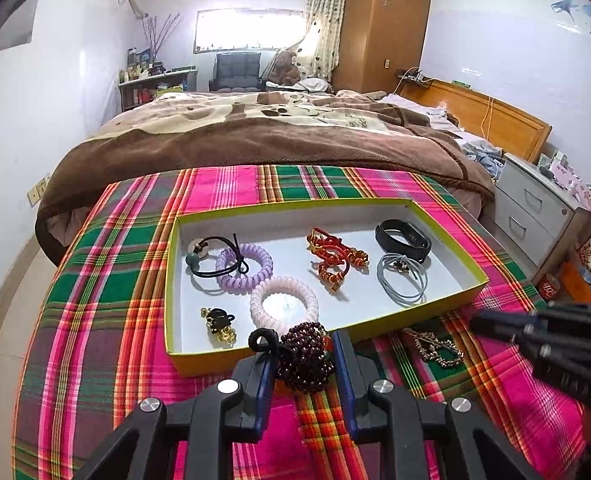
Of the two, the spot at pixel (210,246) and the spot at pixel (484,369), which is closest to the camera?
The spot at pixel (484,369) is the nearer one.
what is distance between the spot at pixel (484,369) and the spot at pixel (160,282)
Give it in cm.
Roughly 29.9 cm in a straight line.
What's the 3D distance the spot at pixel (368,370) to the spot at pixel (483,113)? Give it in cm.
I'd say 183.3 cm.
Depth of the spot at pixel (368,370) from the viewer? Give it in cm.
8.2 cm.
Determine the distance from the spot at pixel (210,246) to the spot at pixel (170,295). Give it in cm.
That's roughly 8.8 cm.
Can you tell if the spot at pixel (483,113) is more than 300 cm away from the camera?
no
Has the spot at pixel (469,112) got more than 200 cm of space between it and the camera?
no
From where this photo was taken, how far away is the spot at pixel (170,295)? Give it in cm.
The spot at pixel (170,295) sits about 16.9 cm away.
